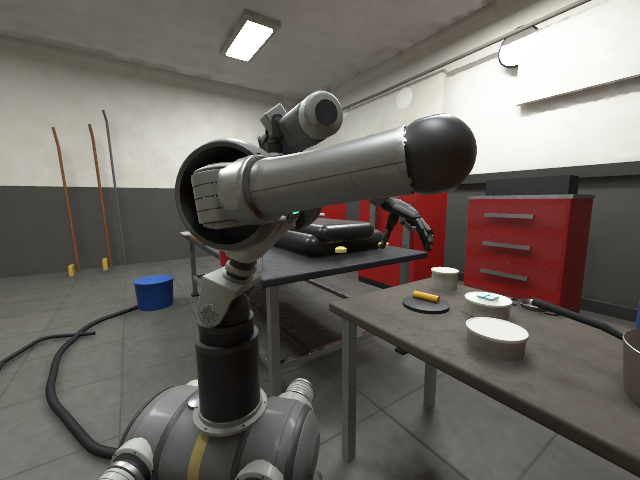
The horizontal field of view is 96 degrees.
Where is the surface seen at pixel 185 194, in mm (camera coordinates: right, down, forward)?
(-244, -82, 518)

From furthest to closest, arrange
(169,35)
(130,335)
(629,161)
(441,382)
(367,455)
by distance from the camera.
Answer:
1. (169,35)
2. (629,161)
3. (130,335)
4. (441,382)
5. (367,455)

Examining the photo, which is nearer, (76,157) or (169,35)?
(169,35)

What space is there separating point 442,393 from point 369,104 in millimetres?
4862

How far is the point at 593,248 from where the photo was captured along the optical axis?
292.1 centimetres

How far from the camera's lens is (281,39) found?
4299mm

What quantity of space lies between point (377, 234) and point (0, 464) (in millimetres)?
2229

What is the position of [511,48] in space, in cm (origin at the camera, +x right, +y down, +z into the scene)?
(219.2, -219.2, 327.2)

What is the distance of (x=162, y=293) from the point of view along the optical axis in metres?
3.054

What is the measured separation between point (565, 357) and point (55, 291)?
16.575 feet

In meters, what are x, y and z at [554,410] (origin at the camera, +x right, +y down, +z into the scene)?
(0.477, 0.347, 0.581)

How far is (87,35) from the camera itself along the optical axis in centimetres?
416.3

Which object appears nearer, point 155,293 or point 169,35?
point 155,293

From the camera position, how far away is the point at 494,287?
2.686 m

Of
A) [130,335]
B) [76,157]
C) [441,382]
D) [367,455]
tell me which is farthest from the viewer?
[76,157]

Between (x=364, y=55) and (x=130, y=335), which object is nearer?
(x=130, y=335)

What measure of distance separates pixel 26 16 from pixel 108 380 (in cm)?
491.9

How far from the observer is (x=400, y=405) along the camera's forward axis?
63.36 inches

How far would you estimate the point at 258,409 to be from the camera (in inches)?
30.24

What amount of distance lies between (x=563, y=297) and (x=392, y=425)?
1862mm

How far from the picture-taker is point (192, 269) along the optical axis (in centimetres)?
343.1

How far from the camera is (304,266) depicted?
1.604 m

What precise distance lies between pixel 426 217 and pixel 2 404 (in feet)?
12.107
